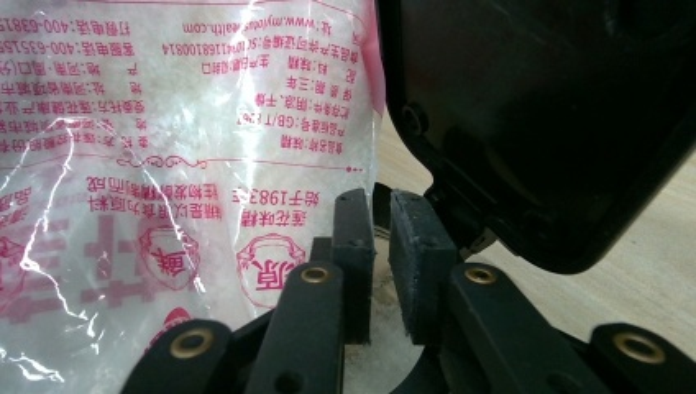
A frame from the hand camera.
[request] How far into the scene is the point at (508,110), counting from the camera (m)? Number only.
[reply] 0.07
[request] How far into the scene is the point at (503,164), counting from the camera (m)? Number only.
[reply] 0.09
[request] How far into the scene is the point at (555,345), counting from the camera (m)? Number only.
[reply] 0.05
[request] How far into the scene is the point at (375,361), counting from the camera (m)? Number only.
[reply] 0.18
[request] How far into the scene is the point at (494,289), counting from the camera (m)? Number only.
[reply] 0.07
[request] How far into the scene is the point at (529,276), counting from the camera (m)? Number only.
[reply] 0.17
